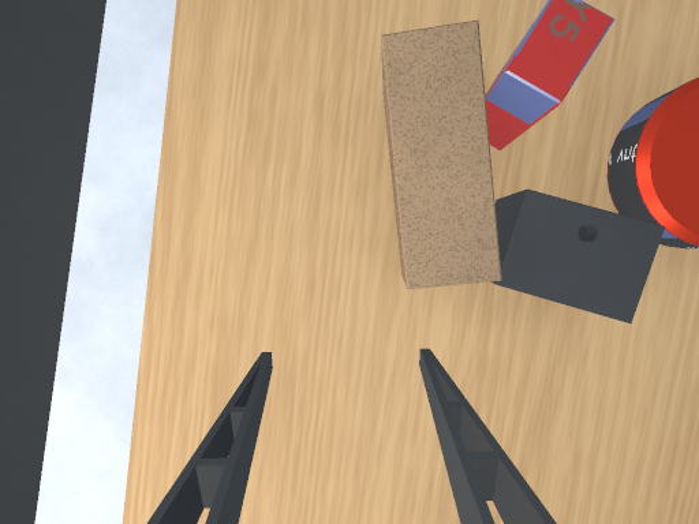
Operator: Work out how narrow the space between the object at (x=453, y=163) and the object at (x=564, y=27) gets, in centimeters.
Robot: 0.5 cm
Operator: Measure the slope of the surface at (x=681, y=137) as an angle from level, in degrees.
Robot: 0 degrees
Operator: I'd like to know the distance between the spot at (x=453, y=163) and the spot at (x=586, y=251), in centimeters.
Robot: 7.4 cm
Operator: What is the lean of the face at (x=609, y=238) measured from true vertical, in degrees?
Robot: 90 degrees
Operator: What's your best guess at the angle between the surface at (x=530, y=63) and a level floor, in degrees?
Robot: 0 degrees
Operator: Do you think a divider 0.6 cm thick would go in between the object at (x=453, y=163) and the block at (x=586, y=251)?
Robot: nope
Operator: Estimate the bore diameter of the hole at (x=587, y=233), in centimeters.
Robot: 0.8 cm
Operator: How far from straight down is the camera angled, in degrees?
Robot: 6 degrees
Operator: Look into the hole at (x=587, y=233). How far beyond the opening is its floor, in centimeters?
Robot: 1.0 cm
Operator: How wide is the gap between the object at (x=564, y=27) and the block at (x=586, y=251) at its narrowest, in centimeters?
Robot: 2.7 cm
